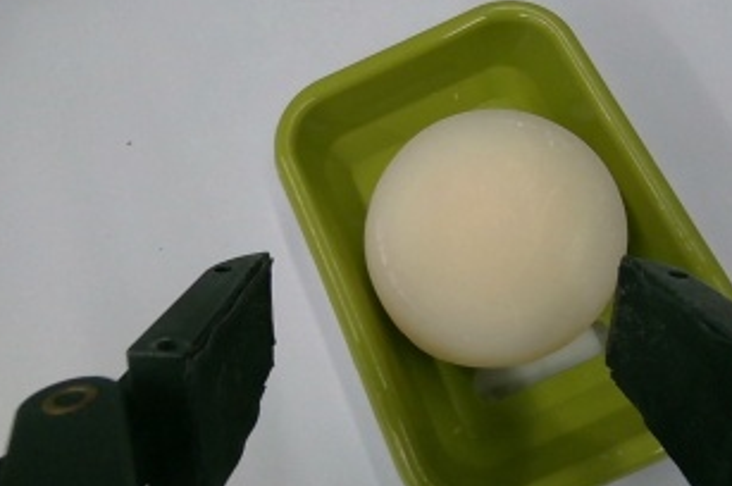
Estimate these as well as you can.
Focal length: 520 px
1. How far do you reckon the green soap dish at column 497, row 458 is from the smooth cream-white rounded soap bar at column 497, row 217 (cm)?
6.4 centimeters
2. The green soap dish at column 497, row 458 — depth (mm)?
136 millimeters
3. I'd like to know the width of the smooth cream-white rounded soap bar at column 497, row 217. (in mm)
64 millimeters
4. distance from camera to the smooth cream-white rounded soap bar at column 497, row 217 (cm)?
12.1 centimeters
